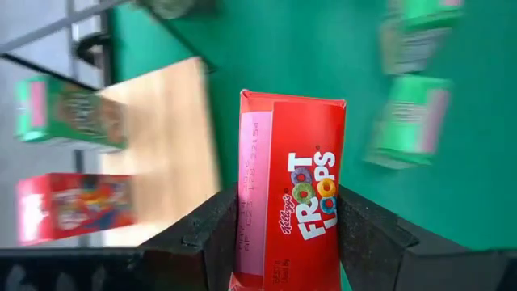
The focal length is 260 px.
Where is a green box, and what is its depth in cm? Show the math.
Position in the image: (67, 116)
Edge pixels: (68, 144), (76, 86)
Size in the image = sqrt((76 - 68)^2 + (144 - 86)^2) = 59 px
True size ≈ 7.6 cm
Distance = focal length * true size / size in the image = 260 * 7.6 / 59 = 33.5 cm
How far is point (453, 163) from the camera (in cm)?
31.0
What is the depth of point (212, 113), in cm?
41.5
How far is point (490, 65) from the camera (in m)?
0.312
